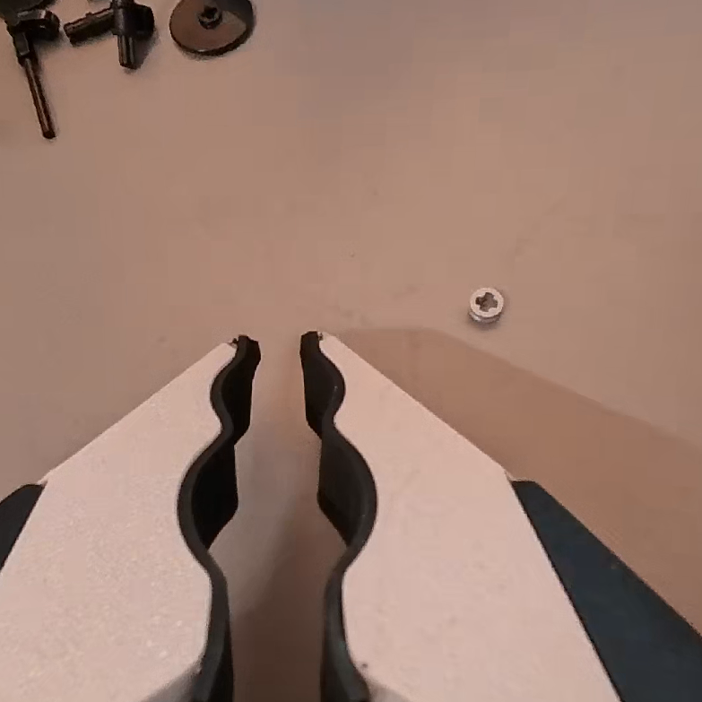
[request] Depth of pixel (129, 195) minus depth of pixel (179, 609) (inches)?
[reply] 4.7 in
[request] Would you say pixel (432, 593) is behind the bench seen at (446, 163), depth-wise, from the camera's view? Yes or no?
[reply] no
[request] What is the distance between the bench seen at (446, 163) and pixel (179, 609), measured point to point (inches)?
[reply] 5.6 in
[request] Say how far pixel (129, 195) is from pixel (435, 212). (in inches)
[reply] 3.1 in
